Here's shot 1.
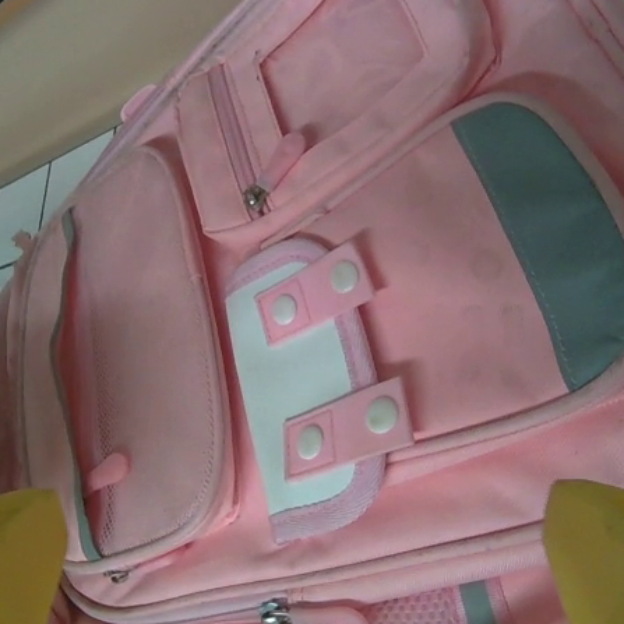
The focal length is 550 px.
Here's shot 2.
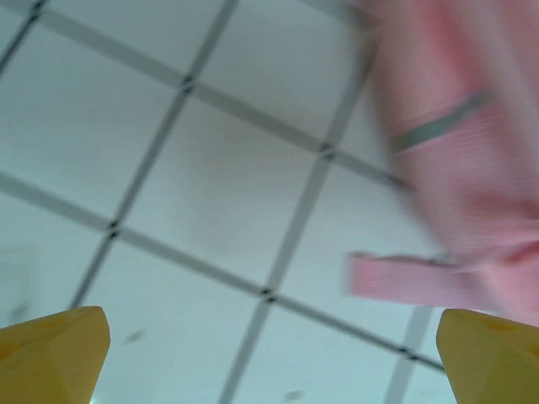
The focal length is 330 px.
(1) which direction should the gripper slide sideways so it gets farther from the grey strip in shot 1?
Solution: Left.
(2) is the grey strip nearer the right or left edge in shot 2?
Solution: Left.
